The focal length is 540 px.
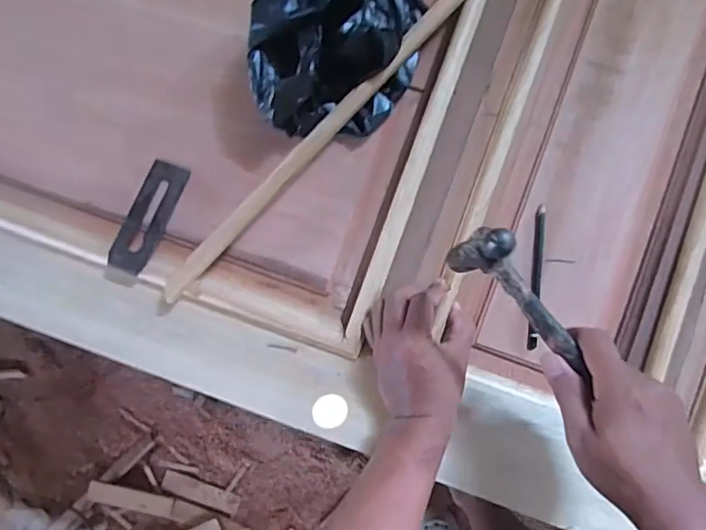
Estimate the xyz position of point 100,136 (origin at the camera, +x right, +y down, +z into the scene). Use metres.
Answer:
(-0.290, -0.146, 0.658)

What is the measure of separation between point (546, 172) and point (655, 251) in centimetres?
14.2

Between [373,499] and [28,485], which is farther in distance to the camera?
[28,485]

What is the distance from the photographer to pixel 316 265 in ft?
1.964

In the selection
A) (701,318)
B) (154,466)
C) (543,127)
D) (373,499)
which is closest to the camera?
(373,499)

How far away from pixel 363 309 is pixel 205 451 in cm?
103.2

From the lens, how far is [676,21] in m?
0.577

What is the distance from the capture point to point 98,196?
2.087 feet

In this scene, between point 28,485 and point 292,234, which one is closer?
point 292,234

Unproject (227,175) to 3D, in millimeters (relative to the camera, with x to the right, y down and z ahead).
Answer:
(-141, -100, 635)

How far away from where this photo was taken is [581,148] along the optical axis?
1.883ft

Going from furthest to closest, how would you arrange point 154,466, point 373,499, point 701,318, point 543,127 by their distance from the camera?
point 154,466 → point 543,127 → point 701,318 → point 373,499

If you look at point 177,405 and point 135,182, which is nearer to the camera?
point 135,182

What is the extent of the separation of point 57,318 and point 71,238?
0.091 m

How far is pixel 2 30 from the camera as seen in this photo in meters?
0.708

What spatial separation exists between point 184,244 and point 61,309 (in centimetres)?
15.6

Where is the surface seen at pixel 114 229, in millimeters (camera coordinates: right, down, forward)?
(-261, -37, 618)

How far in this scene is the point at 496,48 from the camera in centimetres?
59.0

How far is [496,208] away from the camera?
0.578 meters

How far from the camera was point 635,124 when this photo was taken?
1.871 ft

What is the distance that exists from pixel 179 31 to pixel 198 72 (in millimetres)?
58

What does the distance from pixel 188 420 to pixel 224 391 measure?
91.8 centimetres

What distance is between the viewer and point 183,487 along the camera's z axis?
1.410m
